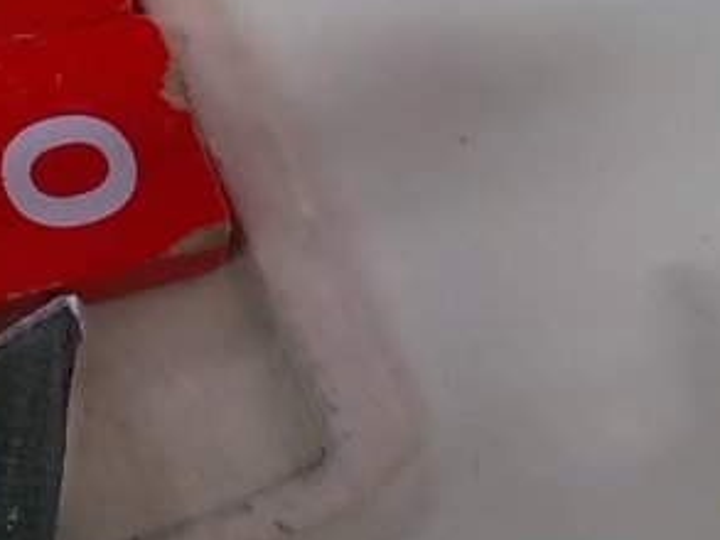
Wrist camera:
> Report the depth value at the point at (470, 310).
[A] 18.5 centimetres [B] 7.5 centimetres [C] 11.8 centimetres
C
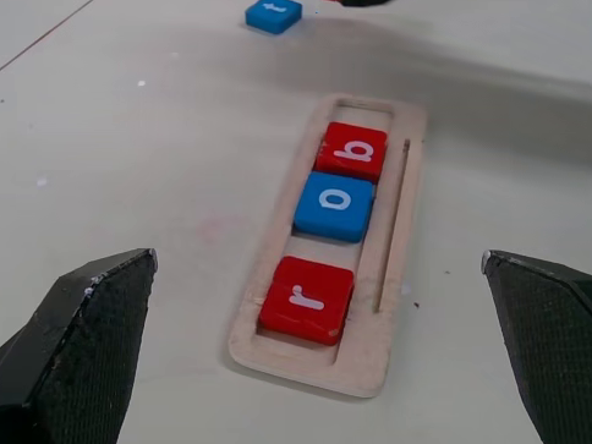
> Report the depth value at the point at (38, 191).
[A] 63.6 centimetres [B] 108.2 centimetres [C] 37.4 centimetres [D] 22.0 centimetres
D
